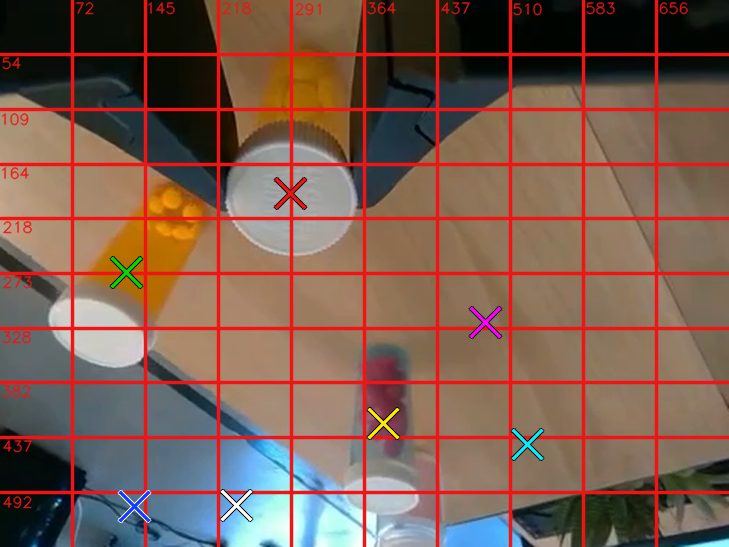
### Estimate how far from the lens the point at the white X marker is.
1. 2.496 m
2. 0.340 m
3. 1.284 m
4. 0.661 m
1

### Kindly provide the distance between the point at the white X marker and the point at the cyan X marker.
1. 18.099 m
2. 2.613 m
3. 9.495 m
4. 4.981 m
2

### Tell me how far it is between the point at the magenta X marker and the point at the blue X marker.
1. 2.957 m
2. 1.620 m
1

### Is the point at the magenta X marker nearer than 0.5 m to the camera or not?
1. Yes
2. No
1

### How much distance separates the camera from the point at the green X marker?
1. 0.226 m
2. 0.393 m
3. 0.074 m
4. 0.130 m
4

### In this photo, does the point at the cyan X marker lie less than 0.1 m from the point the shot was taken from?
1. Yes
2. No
2

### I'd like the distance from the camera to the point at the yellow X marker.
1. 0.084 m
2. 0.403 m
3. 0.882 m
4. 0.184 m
4

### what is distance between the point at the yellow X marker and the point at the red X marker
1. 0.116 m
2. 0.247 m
1

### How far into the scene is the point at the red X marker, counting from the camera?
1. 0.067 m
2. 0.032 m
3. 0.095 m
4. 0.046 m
3

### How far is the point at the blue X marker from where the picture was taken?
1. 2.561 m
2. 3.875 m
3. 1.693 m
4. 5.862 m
1

